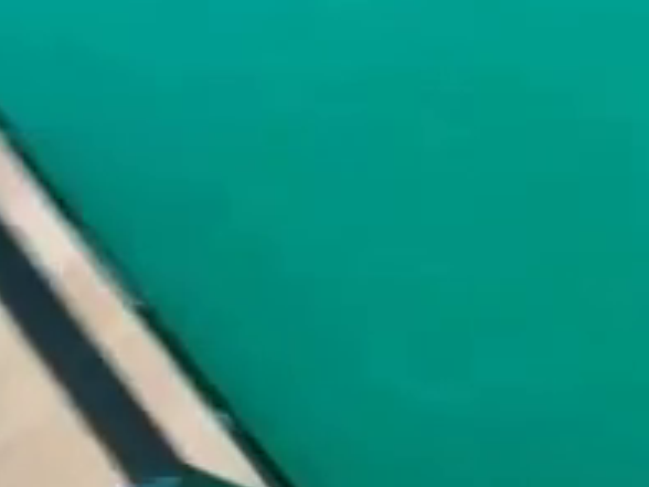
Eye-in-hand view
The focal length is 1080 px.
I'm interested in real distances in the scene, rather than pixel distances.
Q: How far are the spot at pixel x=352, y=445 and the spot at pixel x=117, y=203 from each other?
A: About 5.3 in
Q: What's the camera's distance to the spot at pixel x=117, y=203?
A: About 16.7 in
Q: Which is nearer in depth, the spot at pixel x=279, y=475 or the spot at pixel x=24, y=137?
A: The spot at pixel x=279, y=475
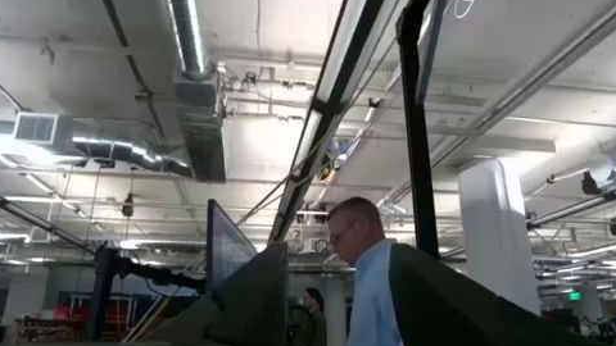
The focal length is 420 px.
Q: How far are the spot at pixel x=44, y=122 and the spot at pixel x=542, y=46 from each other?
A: About 120.9 in
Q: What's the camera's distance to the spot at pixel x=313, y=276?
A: About 172.8 in
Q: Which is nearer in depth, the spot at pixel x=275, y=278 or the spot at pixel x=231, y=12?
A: The spot at pixel x=275, y=278
